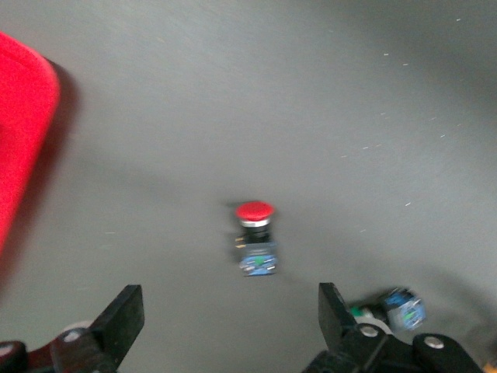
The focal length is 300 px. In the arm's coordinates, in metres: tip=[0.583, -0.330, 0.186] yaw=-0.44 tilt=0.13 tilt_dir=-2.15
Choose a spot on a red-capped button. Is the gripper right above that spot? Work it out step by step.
Red-capped button: at (258, 210)
Going straight down, the gripper lands at: (243, 215)
Error right in the picture ≈ 0.015 m
Error up in the picture ≈ 0.005 m
Picture right, in the arm's axes = (cos(yaw), sin(yaw)) = (cos(-0.44), sin(-0.44)) = (0.905, -0.426)
Picture up, in the arm's axes = (-sin(yaw), cos(yaw)) = (0.426, 0.905)
Move = error right × picture right + error up × picture up = 0.015 × (0.905, -0.426) + 0.005 × (0.426, 0.905) = (0.016, -0.002) m
New position = tip + move = (0.583, -0.330) + (0.016, -0.002) = (0.599, -0.332) m
Distance to move = √(0.016² + (-0.002)²) = 0.016 m
Lined up (within 0.02 m)? 0.016 < 0.02, so yes
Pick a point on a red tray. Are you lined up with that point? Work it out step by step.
Red tray: at (28, 78)
Going straight down, the gripper lands at: (243, 215)
Error right in the picture ≈ -0.222 m
Error up in the picture ≈ 0.150 m
Picture right, in the arm's axes = (cos(yaw), sin(yaw)) = (cos(-0.44), sin(-0.44)) = (0.905, -0.426)
Picture up, in the arm's axes = (-sin(yaw), cos(yaw)) = (0.426, 0.905)
Move = error right × picture right + error up × picture up = -0.222 × (0.905, -0.426) + 0.150 × (0.426, 0.905) = (-0.137, 0.230) m
New position = tip + move = (0.583, -0.330) + (-0.137, 0.230) = (0.446, -0.100) m
Distance to move = √((-0.137)² + 0.230²) = 0.268 m
Lined up (within 0.02 m)? 0.268 ≥ 0.02, so no
